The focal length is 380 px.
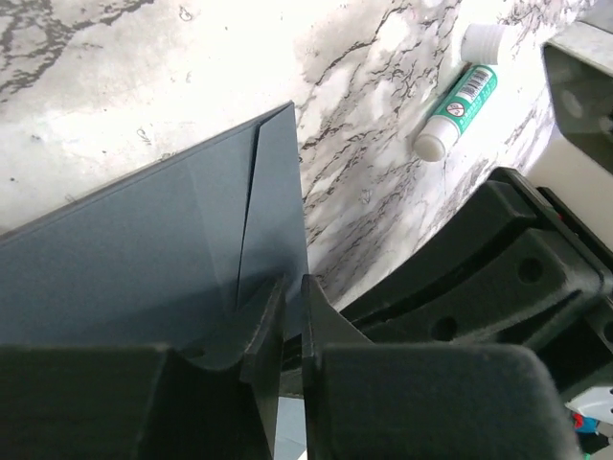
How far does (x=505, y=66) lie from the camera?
10.99 inches

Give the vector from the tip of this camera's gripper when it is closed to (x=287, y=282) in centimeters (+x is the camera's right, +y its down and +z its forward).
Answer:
(-0.3, 0.1, 0.9)

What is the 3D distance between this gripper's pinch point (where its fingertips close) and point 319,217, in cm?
3.1

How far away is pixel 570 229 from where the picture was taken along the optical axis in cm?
12.7

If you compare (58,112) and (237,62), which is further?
(237,62)

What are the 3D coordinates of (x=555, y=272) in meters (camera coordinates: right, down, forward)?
(0.070, 0.011, 0.106)

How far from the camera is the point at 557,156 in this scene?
0.462 feet

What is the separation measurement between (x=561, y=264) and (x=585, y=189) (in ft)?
0.138

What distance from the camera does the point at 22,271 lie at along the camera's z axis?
0.078 metres

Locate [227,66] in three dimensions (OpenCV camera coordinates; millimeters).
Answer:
(-22, -45, 100)

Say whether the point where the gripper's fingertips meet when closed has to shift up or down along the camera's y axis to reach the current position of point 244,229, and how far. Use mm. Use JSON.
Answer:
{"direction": "up", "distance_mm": 21}

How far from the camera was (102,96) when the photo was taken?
8.0 centimetres

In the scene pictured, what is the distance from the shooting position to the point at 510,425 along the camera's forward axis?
0.031 meters

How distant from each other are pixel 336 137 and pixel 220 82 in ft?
0.198

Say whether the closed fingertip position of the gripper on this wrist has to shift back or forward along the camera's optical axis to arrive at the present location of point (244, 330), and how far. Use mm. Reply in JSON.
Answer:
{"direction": "back", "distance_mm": 60}

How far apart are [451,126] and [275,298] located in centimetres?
13.7

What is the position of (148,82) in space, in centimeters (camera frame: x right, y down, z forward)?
(-3.7, -3.5, 8.6)

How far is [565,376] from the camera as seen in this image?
4.60 inches

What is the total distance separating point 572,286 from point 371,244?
0.381 feet

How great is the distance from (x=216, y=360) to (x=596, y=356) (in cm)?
11.2

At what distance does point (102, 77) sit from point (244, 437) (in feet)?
0.256

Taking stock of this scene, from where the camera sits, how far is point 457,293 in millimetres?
128

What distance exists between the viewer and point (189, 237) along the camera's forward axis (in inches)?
4.31

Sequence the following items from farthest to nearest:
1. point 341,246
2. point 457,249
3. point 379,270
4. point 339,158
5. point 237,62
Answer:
point 379,270 > point 341,246 > point 339,158 > point 457,249 > point 237,62

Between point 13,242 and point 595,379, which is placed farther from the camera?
point 595,379

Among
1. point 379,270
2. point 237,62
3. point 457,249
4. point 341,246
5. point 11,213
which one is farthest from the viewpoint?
point 379,270

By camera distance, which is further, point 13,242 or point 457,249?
point 457,249
